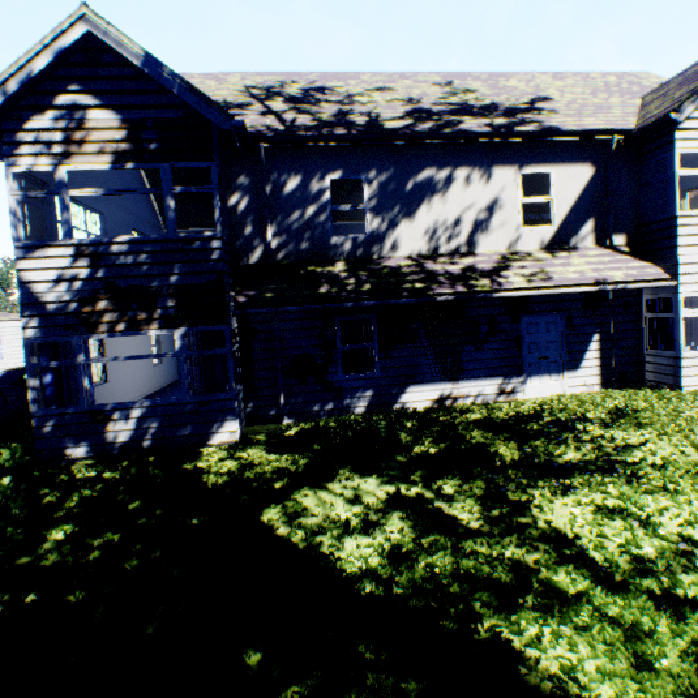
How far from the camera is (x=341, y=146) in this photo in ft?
33.2

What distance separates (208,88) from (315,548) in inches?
541

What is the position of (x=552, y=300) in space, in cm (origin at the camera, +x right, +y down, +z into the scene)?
(546, -130, 1107)

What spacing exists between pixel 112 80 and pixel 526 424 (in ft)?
37.0

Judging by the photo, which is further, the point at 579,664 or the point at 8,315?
the point at 8,315

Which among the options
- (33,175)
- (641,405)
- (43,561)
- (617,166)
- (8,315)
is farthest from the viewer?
(8,315)

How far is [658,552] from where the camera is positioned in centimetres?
503

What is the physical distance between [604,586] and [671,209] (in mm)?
9770

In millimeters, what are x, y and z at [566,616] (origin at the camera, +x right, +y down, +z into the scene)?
(2143, 2618, 4199)

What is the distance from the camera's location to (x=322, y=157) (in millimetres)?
10119

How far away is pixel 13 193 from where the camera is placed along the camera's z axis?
8.44m

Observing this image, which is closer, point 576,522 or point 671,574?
point 671,574

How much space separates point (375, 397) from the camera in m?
10.8

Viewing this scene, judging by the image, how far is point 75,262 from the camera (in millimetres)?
8681

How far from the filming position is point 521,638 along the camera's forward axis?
4036 mm

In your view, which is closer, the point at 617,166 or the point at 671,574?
the point at 671,574

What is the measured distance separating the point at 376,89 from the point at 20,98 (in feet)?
31.5

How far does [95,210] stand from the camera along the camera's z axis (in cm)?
1295

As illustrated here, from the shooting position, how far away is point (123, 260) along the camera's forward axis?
28.8ft

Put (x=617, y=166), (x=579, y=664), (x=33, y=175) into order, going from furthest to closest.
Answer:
(x=617, y=166), (x=33, y=175), (x=579, y=664)

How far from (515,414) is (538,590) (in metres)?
5.52

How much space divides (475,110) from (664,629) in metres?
12.1

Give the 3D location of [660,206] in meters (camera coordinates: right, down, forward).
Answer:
(11.84, -5.41, 15.46)
